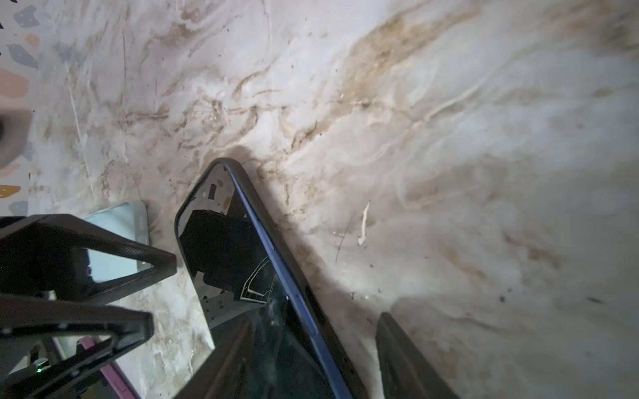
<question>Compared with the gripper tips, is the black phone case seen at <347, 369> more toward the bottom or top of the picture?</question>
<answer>bottom</answer>
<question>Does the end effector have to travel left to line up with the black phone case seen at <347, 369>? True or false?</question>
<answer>false</answer>
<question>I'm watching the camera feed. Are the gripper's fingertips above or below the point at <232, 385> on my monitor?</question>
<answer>above</answer>
